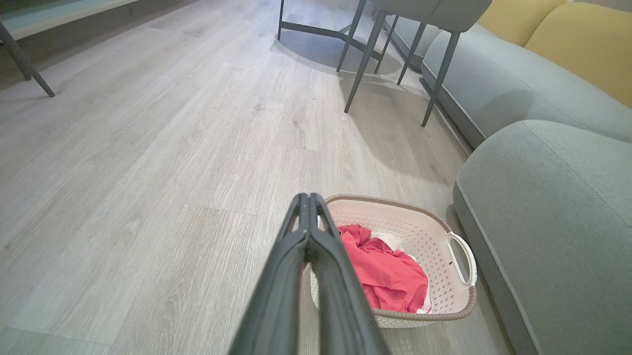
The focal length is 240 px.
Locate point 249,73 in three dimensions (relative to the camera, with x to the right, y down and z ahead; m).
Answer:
(-0.324, -0.478, 1.203)

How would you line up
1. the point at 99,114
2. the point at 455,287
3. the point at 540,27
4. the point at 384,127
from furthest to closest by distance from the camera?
the point at 540,27 → the point at 384,127 → the point at 99,114 → the point at 455,287

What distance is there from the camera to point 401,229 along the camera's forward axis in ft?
1.866

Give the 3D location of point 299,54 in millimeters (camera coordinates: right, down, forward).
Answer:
(-90, -719, 1514)

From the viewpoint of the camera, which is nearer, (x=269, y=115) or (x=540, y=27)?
(x=269, y=115)

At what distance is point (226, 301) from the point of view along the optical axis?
464 mm

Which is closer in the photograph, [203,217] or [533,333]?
[533,333]

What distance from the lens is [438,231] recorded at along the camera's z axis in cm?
51.7

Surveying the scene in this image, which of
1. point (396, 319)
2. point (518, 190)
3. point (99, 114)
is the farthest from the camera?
point (99, 114)

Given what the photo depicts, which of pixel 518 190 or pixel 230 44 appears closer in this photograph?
pixel 518 190

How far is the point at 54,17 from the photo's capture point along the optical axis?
2.958 ft

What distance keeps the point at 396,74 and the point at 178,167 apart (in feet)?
4.694

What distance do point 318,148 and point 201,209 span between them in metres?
0.438

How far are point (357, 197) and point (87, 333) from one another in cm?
55.1

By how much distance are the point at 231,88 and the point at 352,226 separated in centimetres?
83.7

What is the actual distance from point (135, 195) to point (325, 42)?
5.403 ft

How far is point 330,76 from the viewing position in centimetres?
136.5

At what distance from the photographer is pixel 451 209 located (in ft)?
2.526

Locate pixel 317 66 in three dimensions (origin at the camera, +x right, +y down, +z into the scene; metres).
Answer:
(0.020, -0.607, 1.428)

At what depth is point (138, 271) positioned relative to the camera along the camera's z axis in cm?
47.4

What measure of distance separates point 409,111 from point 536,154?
0.787 m

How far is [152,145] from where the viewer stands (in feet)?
2.415

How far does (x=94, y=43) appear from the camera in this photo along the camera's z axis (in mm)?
1153
